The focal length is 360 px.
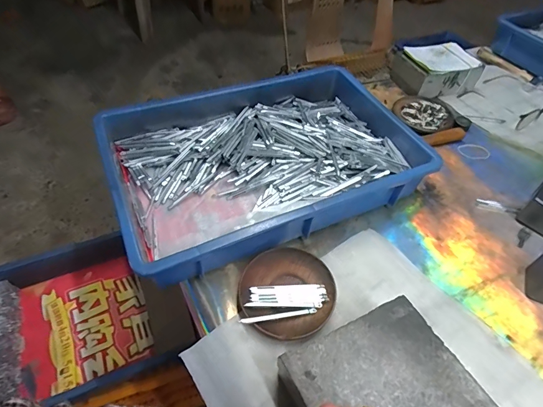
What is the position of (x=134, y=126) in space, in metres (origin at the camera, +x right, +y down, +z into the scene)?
(-0.204, -0.115, 0.539)

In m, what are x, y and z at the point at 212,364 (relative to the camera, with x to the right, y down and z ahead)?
(-0.065, 0.178, 0.401)

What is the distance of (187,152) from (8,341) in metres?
0.447

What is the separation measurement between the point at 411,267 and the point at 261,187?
235 millimetres

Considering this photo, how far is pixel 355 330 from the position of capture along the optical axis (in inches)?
14.37

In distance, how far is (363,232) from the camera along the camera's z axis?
508 mm

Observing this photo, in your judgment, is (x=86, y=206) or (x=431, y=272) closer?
(x=431, y=272)

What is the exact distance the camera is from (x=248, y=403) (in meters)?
0.373

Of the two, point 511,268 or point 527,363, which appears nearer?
point 527,363

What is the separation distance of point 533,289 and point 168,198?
49.5 cm

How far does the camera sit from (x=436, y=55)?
28.69 inches

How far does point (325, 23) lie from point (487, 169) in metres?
0.686

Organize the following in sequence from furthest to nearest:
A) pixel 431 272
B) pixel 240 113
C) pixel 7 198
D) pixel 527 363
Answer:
pixel 7 198
pixel 240 113
pixel 431 272
pixel 527 363

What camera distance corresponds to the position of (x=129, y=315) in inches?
27.32

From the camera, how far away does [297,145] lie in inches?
22.46

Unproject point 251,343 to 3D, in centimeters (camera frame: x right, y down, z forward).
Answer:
(-2.3, 15.7, 40.8)

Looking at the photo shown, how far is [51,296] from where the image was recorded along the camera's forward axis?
27.83 inches

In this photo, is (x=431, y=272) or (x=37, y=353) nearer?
(x=431, y=272)

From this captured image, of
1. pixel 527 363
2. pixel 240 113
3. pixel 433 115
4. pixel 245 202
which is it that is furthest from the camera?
pixel 433 115

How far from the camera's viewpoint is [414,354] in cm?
35.2

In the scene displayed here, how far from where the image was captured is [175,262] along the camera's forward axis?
0.385 meters

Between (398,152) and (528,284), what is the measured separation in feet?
0.813

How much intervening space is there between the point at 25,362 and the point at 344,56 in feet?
3.402
